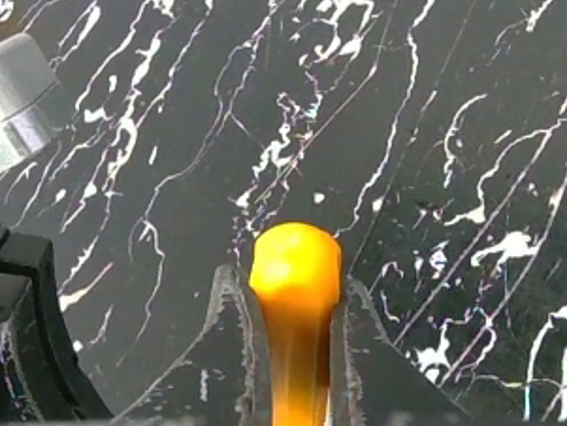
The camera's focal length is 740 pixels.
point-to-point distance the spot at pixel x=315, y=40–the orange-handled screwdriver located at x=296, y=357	0.232 m
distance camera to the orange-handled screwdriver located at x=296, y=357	0.127 m
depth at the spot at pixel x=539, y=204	0.241 m
